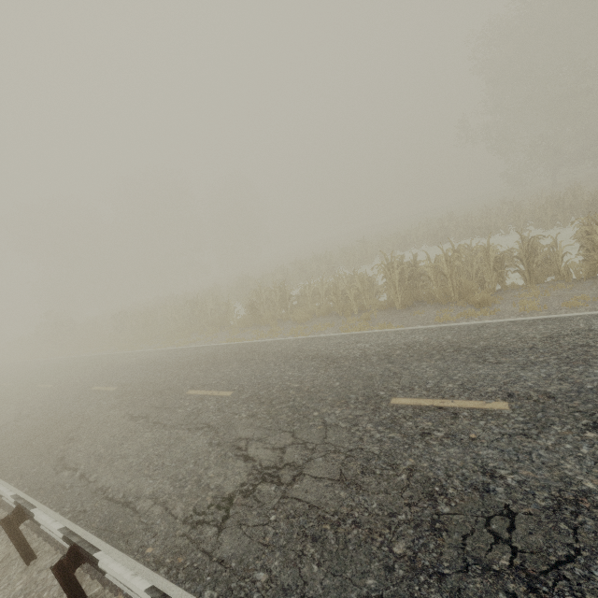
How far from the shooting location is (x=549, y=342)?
19.1ft

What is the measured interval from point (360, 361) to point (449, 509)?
407 cm

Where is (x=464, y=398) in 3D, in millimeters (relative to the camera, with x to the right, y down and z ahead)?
(2741, 1645, 4941)

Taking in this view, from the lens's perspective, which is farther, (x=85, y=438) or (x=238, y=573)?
(x=85, y=438)

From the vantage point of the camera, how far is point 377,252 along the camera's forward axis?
74.1 feet

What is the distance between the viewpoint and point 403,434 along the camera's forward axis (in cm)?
459

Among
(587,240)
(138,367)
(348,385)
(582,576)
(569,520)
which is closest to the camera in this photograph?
(582,576)

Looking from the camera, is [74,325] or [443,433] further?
[74,325]

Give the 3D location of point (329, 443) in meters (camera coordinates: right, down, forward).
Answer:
(0.50, 2.36, 4.89)

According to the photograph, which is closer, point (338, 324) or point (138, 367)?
point (338, 324)

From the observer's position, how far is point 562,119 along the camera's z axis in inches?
992

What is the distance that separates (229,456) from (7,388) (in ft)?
60.3

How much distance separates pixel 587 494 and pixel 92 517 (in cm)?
693

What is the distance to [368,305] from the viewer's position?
11883mm

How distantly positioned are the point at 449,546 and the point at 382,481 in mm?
1010

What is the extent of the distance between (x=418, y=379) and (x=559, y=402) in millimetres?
2097

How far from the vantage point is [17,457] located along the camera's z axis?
8.00m

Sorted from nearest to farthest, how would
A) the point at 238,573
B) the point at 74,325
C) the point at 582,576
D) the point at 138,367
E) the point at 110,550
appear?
the point at 582,576 → the point at 238,573 → the point at 110,550 → the point at 138,367 → the point at 74,325

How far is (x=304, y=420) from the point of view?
569 centimetres

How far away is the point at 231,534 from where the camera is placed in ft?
12.8

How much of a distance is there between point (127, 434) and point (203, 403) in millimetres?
1870

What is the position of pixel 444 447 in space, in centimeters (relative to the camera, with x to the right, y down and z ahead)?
(202, 206, 415)
